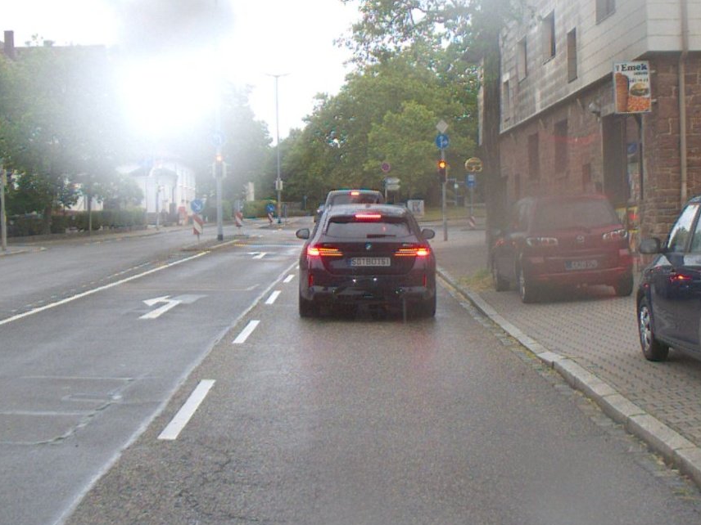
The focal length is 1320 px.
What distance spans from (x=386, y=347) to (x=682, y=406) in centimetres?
547

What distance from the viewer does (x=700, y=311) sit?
932 centimetres

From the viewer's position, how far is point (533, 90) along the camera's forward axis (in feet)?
114

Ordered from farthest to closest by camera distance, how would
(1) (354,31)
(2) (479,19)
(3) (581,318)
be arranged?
1. (1) (354,31)
2. (2) (479,19)
3. (3) (581,318)

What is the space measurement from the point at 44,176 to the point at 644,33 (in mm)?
55090

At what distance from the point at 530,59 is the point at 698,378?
25.7m

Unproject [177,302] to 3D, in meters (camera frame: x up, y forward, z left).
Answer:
(-0.59, 21.06, 2.74)

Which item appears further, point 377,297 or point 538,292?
point 538,292

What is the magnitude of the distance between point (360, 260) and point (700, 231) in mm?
8457

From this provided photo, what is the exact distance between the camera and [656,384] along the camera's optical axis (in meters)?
10.5

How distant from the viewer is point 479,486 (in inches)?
285

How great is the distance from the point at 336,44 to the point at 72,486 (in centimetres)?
1995

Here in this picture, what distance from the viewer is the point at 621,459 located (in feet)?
26.2

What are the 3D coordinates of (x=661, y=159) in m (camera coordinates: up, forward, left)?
(1.75, 23.48, -5.56)

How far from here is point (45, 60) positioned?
75.6 m

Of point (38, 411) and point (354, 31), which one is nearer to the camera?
point (38, 411)

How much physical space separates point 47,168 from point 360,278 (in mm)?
58486

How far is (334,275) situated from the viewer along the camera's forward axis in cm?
1737

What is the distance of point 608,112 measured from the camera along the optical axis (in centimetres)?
2740

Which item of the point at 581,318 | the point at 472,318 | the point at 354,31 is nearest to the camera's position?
the point at 581,318

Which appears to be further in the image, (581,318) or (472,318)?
(472,318)

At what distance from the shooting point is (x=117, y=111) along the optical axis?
75.9m

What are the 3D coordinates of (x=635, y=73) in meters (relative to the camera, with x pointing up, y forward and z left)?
(3.22, 23.40, -5.10)
